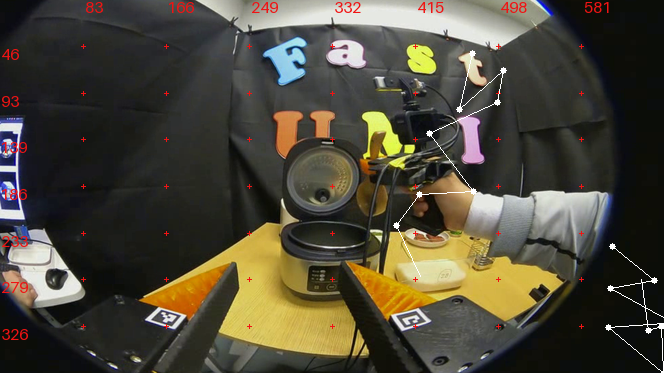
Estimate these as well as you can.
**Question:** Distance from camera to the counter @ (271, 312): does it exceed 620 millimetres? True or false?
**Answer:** False.

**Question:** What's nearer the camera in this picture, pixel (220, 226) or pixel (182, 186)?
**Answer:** Pixel (182, 186).

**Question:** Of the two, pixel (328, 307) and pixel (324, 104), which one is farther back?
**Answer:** Pixel (324, 104).

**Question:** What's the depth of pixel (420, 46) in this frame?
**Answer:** About 979 millimetres.

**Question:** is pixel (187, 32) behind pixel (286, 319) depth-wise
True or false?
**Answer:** True.

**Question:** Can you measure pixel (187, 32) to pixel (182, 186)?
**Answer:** About 858 millimetres.

